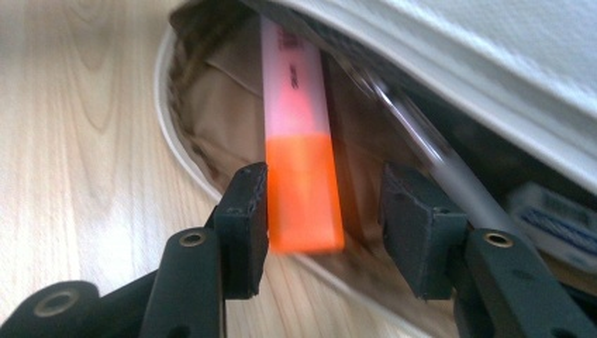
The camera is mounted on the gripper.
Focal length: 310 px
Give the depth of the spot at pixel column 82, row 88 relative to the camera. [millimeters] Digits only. 152
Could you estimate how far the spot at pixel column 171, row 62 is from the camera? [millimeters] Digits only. 131
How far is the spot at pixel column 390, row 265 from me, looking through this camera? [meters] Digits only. 0.114
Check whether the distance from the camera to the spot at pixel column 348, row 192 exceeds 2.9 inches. Yes.
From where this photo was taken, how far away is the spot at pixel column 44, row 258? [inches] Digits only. 4.7
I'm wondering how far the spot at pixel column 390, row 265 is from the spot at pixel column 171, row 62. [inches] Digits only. 4.8
